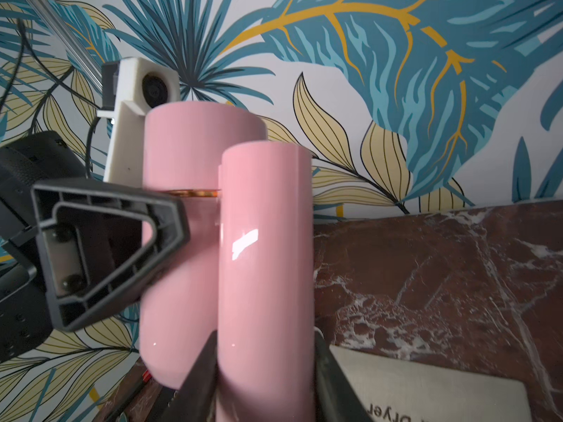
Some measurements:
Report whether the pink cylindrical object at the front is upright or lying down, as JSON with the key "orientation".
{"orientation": "upright"}
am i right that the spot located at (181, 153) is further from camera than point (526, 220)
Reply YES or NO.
NO
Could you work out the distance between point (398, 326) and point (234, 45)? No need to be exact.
57 cm
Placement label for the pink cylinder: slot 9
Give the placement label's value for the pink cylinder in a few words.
Slot 9
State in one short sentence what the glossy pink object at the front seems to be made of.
It seems to be made of smooth, shiny plastic.
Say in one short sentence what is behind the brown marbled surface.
A wall covered with a leafy pattern is behind the brown marbled surface.
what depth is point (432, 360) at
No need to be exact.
32 cm
